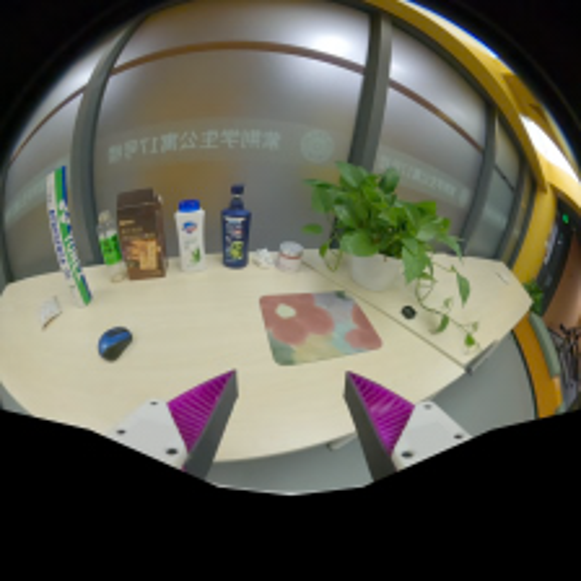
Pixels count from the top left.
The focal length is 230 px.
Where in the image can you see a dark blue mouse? 115,341
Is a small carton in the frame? Yep
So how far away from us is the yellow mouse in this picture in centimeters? No yellow mouse in view, so I can't say.
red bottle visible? Nope
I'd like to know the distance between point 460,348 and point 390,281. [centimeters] 30.6 cm
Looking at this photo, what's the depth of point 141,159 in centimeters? 50.7 cm
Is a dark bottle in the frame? Yep
